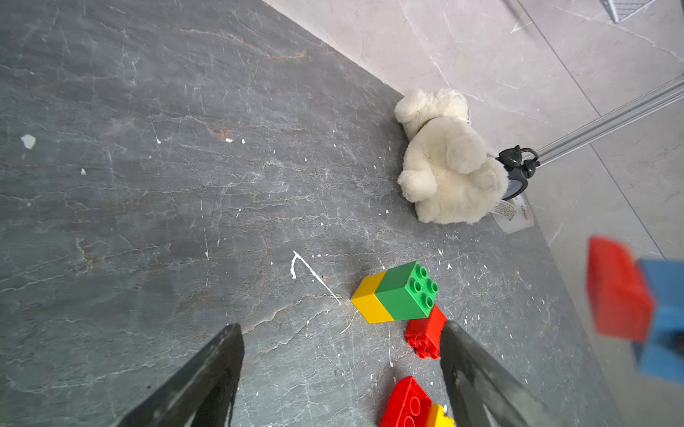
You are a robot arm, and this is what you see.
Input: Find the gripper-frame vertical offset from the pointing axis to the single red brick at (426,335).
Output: Down 140 millimeters.
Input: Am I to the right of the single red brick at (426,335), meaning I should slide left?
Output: No.
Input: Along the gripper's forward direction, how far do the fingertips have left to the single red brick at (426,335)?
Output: 103 millimeters.
